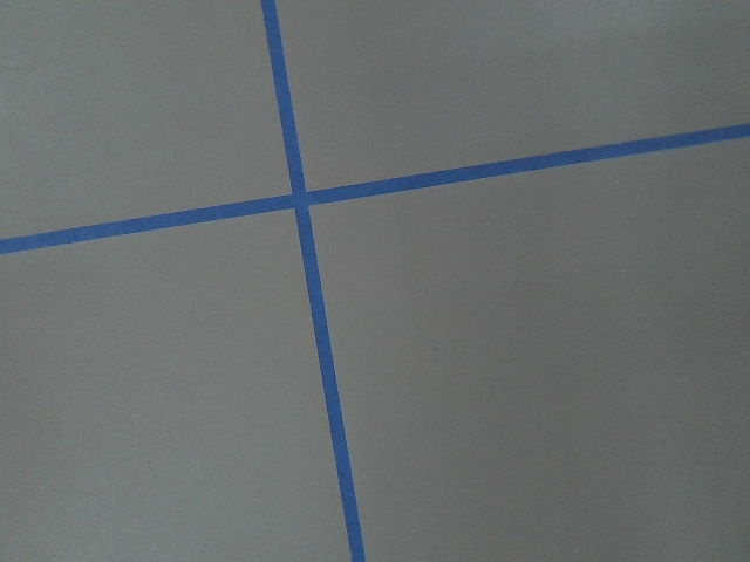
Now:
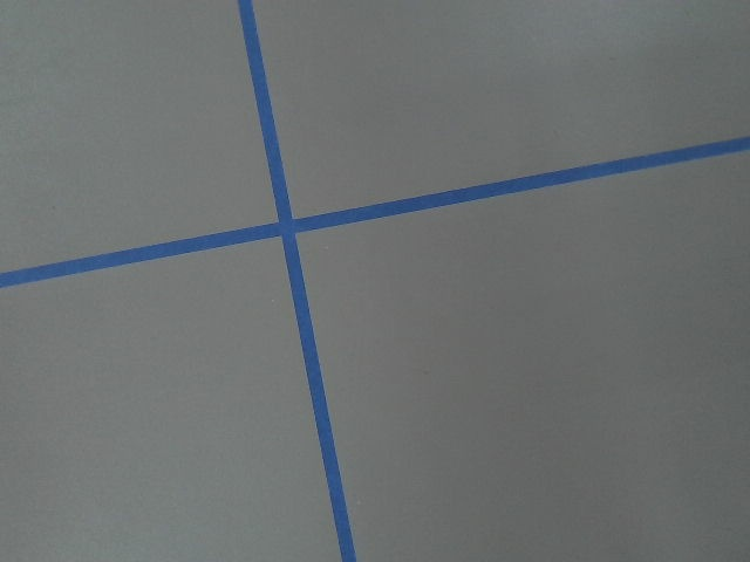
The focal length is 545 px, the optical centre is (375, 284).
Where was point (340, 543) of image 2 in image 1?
[346, 518]
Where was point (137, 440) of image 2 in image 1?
[144, 410]
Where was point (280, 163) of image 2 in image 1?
[295, 134]
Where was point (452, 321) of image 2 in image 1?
[464, 298]
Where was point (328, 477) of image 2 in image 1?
[336, 451]
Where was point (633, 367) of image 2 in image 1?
[643, 349]
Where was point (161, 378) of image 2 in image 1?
[169, 348]
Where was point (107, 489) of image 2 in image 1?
[113, 459]
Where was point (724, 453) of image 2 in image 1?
[732, 438]
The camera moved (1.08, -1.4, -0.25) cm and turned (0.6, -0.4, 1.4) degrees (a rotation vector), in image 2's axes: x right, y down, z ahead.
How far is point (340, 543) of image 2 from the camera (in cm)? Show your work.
In image 1: (346, 518)
Lens distortion: small
With the camera's turn undone = (346, 518) rotated by (-0.6, 0.4, -1.4) degrees = (356, 525)
Disparity in y = 525 - 543 = -18 px
Pixels from centre = 525 - 284 = 241 px
Depth = (focal length * move down - pixels from centre * move ahead) / disparity = (545 * (-1.4) - 241 * (-0.25)) / (-18) = (-763 - (-60.25)) / (-18) = -702.75 / (-18) = 39.0 cm
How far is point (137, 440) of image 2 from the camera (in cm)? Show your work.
In image 1: (144, 410)
Lens distortion: small
With the camera's turn undone = (144, 410) rotated by (-0.6, 0.4, -1.4) degrees = (151, 421)
Disparity in y = 421 - 440 = -19 px
Pixels from centre = 421 - 284 = 137 px
Depth = (focal length * move down - pixels from centre * move ahead) / disparity = (545 * (-1.4) - 137 * (-0.25)) / (-19) = (-763 - (-34.25)) / (-19) = -728.75 / (-19) = 38.4 cm
